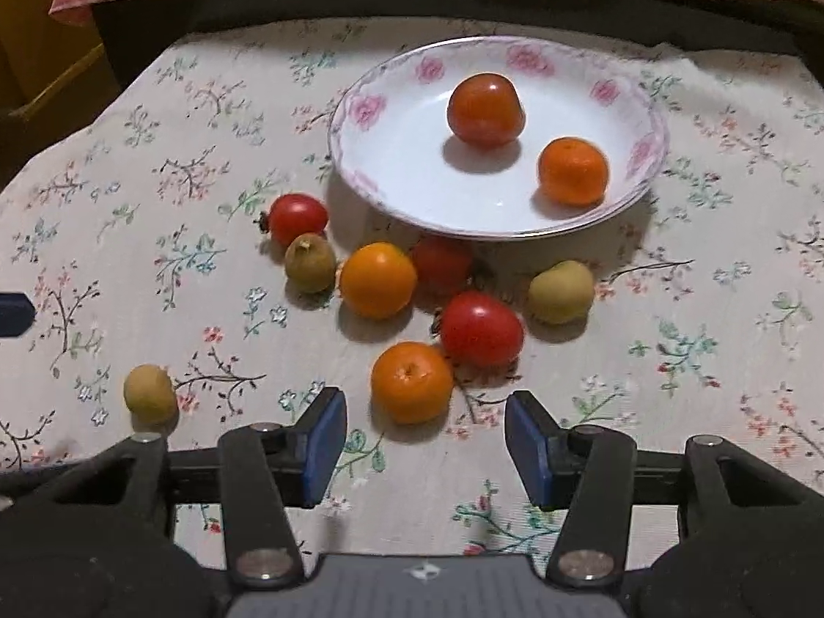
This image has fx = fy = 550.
Looking through the camera, which side of the small red tomato at (482, 333) does the tan round fruit at (148, 389) sit on, left or right?
A) left
B) right
Answer: A
Suppose the small red tomato at (482, 333) is dragged straight away from the tan round fruit at (148, 389). Which way does it move in the camera's view, right or left?
A) left
B) right
Answer: B
